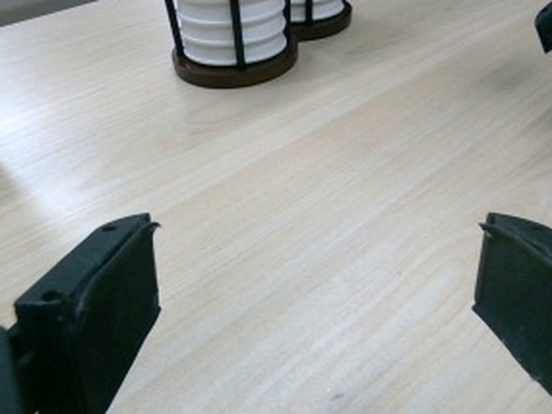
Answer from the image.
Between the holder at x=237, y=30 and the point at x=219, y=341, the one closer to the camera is the point at x=219, y=341.
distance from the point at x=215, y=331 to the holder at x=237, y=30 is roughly 21.8 cm
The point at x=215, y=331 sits 17.4 cm from the camera.
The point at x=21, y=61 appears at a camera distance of 40.0 cm.
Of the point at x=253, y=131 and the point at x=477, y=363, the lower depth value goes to the point at x=477, y=363.
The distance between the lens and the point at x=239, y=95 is 31.8 cm.
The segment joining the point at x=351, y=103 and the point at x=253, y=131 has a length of 7.5 cm.
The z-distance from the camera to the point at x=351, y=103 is 30.0 cm.
